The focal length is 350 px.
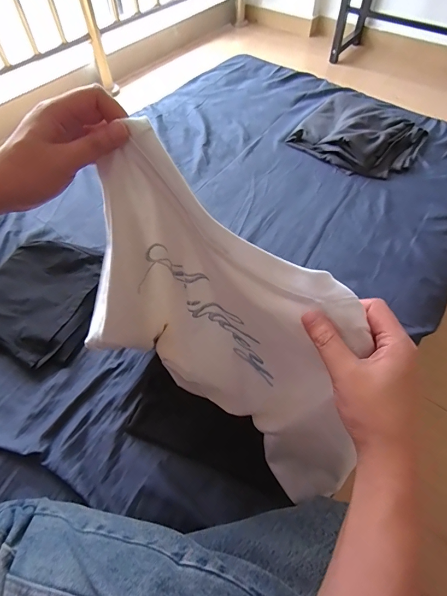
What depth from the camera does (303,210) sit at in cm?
81.3

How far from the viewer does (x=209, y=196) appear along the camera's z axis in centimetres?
85.9

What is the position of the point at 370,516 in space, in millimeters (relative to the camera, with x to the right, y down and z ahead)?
(92, 137, 219)

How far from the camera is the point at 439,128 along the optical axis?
98.3 centimetres

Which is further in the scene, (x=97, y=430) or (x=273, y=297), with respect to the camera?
(x=97, y=430)

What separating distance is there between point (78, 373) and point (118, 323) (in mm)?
205

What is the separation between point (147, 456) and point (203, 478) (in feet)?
0.304

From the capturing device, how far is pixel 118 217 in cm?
36.3

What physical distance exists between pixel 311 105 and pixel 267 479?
1032 millimetres

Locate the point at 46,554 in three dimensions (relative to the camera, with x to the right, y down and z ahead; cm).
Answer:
(-16.7, 24.1, 32.8)

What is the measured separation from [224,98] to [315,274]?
101.4cm

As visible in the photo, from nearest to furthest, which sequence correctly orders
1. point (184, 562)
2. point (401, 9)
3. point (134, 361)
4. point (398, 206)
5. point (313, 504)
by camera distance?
point (184, 562), point (313, 504), point (134, 361), point (398, 206), point (401, 9)

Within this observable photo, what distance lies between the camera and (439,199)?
82.9cm

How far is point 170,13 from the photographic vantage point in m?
1.862

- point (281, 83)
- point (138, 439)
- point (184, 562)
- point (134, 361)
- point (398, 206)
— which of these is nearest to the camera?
point (184, 562)

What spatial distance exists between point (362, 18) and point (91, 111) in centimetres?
215.2

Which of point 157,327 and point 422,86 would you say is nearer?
point 157,327

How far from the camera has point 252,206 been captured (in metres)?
0.828

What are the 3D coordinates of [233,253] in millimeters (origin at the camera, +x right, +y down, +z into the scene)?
(8, -39, 307)

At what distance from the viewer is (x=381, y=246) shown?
0.749 metres

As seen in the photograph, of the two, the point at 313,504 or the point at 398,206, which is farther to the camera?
the point at 398,206

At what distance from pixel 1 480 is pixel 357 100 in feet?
4.086

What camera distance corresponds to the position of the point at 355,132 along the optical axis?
89.1cm
